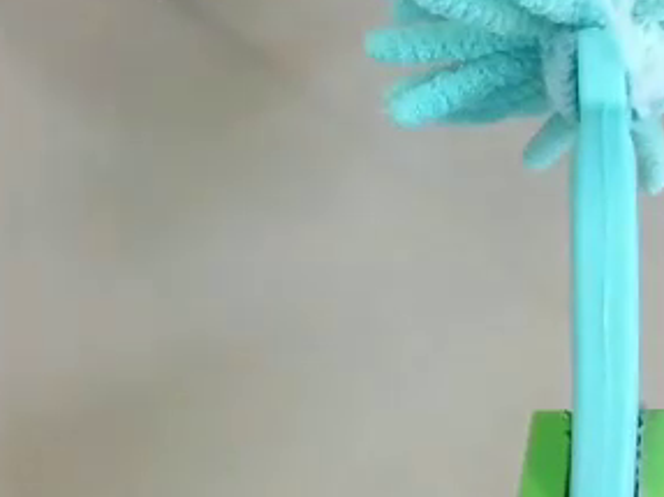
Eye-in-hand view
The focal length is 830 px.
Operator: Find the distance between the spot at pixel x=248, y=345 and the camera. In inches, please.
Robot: approx. 15.7 in
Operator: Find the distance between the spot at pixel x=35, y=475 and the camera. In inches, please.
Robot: approx. 13.4 in
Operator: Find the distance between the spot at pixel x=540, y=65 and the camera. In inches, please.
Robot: approx. 5.5 in
